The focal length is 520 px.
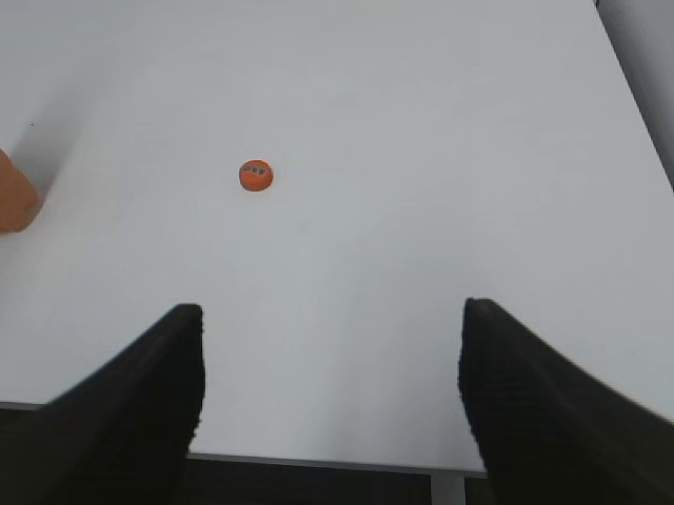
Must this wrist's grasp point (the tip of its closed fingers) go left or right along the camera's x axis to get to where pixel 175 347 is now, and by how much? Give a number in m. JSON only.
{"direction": "left", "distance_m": 0.030}

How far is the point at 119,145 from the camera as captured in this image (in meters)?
0.50

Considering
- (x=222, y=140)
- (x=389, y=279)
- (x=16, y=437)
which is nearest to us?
(x=16, y=437)

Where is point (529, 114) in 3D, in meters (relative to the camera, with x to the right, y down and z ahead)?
(0.187, -0.118, 0.513)

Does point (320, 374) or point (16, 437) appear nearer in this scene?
point (16, 437)

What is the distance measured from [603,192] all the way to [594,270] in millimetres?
86

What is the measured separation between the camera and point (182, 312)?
0.361 ft

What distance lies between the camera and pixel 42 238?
1.434 ft

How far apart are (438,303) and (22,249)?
0.34 meters

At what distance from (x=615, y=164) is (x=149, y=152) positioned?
1.417 feet

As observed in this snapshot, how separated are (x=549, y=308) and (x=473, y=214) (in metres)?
0.10

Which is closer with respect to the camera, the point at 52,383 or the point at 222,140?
the point at 52,383

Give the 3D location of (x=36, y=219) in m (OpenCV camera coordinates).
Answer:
(-0.261, -0.012, 0.449)

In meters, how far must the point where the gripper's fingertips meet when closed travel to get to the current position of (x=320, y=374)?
0.25

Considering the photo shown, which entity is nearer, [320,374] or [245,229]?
[320,374]

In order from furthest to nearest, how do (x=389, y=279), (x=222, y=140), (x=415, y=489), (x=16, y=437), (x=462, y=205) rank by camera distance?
(x=222, y=140), (x=462, y=205), (x=389, y=279), (x=415, y=489), (x=16, y=437)

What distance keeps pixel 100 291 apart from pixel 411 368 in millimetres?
245

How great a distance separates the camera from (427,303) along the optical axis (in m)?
0.39

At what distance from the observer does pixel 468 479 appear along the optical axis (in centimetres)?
33.5

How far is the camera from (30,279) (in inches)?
16.29

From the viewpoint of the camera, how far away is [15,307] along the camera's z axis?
0.40m

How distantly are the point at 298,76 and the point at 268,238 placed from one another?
0.702ft

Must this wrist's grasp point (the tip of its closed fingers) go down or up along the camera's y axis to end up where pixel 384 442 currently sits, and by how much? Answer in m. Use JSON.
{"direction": "down", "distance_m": 0.110}

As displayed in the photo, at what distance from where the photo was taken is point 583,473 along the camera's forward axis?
0.219ft

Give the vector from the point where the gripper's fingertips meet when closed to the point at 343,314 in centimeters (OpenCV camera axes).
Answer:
(0.4, 3.6, 26.8)

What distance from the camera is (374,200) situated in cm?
45.3

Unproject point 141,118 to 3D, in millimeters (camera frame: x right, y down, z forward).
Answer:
(-199, -116, 523)
